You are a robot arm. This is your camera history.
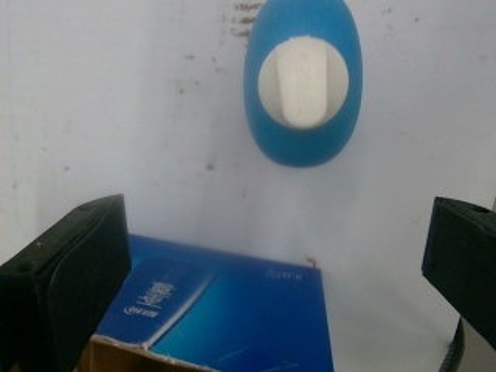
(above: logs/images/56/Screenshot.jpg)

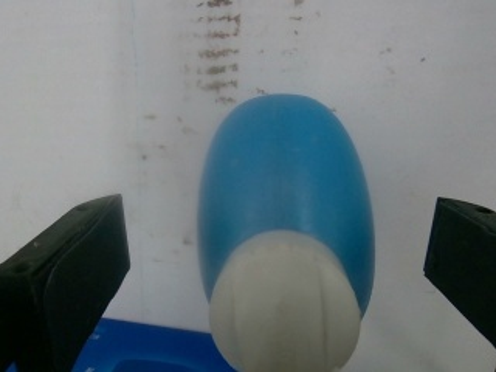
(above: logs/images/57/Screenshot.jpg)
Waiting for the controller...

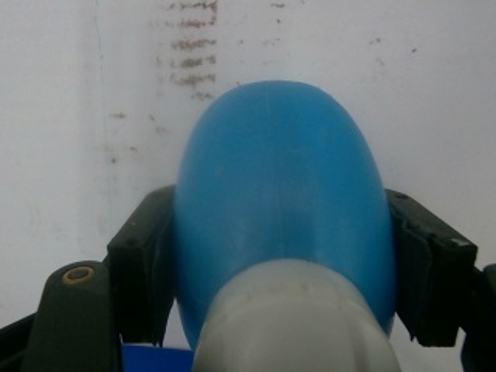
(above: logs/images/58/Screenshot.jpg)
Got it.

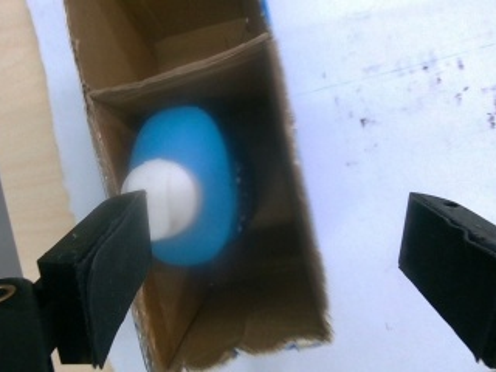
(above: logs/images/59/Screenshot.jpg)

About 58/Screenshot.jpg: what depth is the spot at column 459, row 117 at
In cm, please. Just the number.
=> 22.0
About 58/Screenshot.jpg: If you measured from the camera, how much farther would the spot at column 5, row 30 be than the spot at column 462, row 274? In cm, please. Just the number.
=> 14.6
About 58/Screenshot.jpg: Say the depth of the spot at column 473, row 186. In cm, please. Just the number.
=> 23.1
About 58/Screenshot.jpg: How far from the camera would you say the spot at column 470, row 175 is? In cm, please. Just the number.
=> 22.9
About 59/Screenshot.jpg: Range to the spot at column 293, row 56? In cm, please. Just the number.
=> 32.5
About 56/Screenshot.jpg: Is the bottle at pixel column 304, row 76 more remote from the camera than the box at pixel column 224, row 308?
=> No
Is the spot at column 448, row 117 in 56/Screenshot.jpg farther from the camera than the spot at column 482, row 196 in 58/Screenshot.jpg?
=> Yes
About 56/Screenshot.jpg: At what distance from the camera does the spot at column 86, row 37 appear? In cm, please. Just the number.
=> 32.1
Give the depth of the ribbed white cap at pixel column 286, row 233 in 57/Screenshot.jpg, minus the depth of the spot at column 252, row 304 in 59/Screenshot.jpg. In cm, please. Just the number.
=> -16.3
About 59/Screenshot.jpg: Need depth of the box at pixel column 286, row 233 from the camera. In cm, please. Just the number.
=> 32.6
